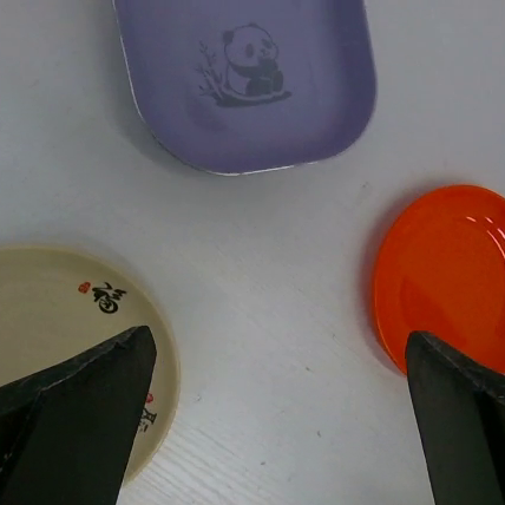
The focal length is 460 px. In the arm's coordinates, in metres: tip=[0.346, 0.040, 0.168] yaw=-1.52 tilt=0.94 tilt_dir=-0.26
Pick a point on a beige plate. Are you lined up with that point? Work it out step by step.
Beige plate: pixel (11, 312)
Going straight down, the gripper lands at: (196, 313)
Offset right in the picture: about -0.102 m
Offset up in the picture: about 0.003 m
Picture right, in the arm's axes = (cos(yaw), sin(yaw)) = (cos(-1.52), sin(-1.52)) = (0.051, -0.999)
Picture up, in the arm's axes = (-sin(yaw), cos(yaw)) = (0.999, 0.051)
Move = offset right * picture right + offset up * picture up = -0.102 * (0.051, -0.999) + 0.003 * (0.999, 0.051) = (-0.002, 0.102) m
Target = tip + move = (0.346, 0.040) + (-0.002, 0.102) = (0.344, 0.142) m
Distance to move = sqrt((-0.002)^2 + 0.102^2) = 0.102 m
Lined up (within 0.02 m)? 0.102 >= 0.02, so no
